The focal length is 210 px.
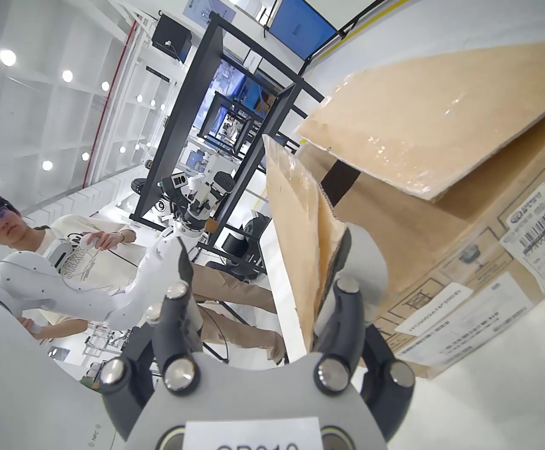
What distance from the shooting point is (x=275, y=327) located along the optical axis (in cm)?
133.4

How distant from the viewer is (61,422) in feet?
1.04

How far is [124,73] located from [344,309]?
18.879 ft

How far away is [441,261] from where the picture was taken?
0.11m

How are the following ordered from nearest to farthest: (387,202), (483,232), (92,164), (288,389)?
(288,389) < (483,232) < (387,202) < (92,164)

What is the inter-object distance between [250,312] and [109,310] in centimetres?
120.2

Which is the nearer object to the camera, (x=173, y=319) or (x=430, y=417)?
(x=173, y=319)

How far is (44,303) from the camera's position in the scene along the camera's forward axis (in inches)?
18.29

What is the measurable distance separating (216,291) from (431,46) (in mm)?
2067

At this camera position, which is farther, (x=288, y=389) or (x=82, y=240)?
(x=82, y=240)

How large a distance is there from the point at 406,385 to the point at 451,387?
209mm

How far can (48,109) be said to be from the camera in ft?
10.60

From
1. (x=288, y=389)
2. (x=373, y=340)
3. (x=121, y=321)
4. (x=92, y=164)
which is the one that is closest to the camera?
(x=288, y=389)

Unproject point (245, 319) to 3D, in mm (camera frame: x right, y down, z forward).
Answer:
(-181, 756, 1638)

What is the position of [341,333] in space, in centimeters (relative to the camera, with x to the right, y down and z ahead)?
(2.4, 3.6, 6.7)

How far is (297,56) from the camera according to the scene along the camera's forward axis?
3161mm

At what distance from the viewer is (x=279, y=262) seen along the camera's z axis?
1.939ft

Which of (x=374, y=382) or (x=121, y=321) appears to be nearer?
(x=374, y=382)

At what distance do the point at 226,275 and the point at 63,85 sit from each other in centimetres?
485.2

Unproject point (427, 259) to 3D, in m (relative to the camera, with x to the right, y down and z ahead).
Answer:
(0.092, 0.020, 0.115)

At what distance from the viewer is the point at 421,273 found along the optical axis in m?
0.12

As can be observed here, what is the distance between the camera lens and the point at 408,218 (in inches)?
5.37

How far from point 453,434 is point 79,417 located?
0.58 metres
